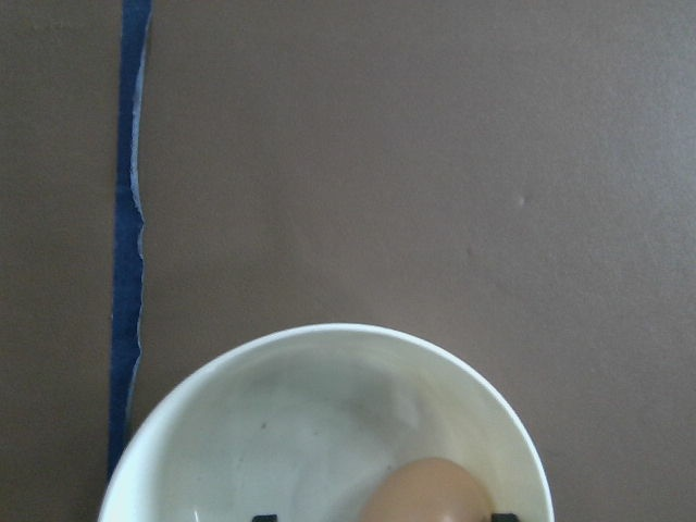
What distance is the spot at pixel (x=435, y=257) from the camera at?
It's about 18.7 cm away.

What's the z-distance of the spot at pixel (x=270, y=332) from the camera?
Depth: 18.0 cm.

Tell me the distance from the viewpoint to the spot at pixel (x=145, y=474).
Looks like 15.6 cm.

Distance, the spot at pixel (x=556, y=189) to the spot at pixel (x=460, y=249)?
Close to 4.4 cm.

